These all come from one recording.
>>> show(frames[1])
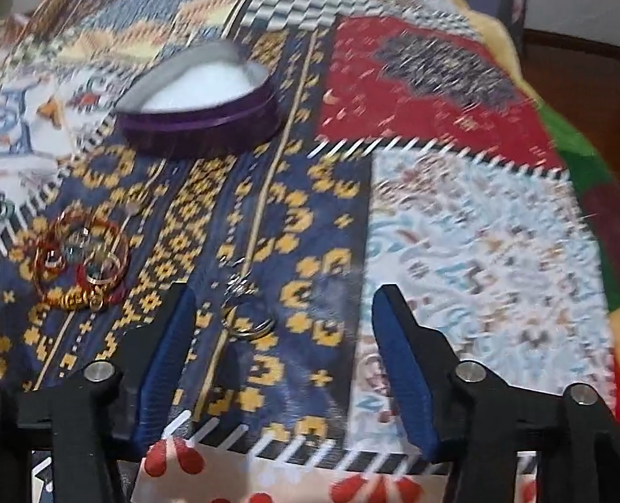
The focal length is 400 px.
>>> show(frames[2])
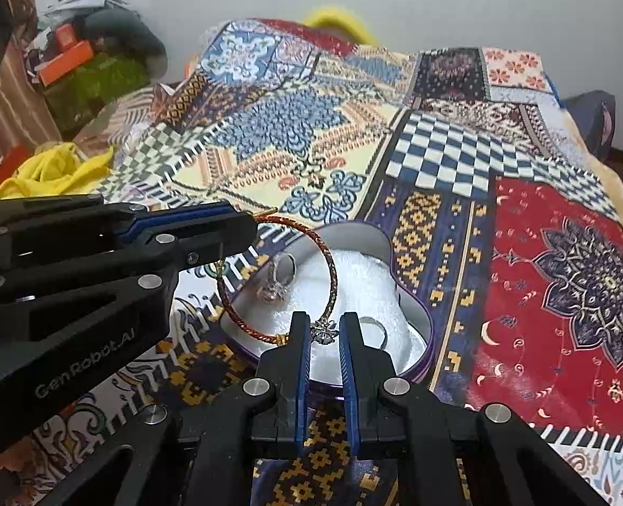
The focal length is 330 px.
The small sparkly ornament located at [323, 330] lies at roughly 149 mm from the camera.
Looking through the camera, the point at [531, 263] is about 171 mm away.
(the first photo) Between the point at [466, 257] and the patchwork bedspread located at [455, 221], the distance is 19 mm.
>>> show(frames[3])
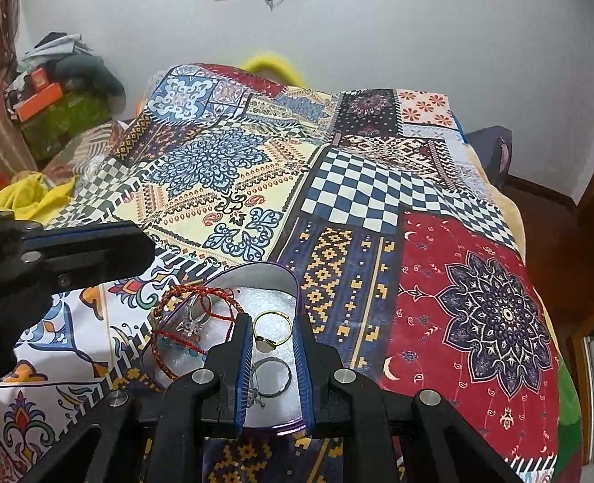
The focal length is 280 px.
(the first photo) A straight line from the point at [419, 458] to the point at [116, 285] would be 144 mm long.
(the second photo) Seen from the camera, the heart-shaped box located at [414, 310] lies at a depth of 144 mm.
